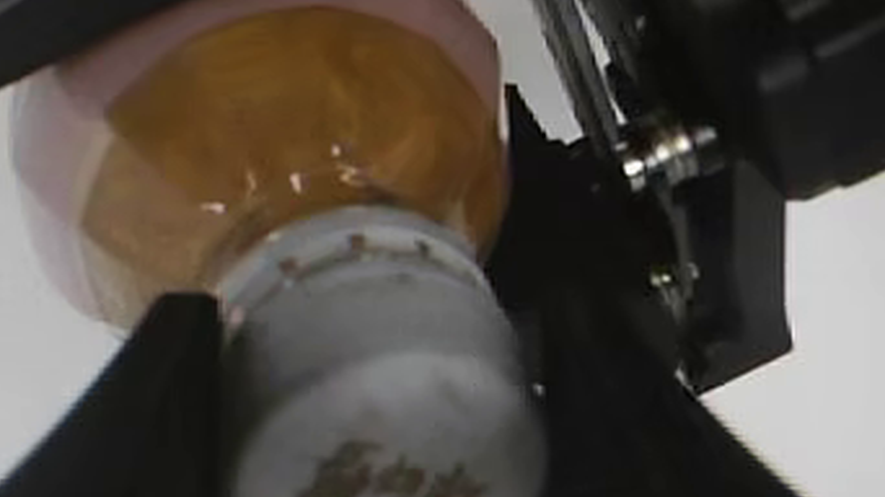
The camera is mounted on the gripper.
Input: How far is the cap at 371,451 from the end of the gripper fingers?
Output: about 1.0 inches
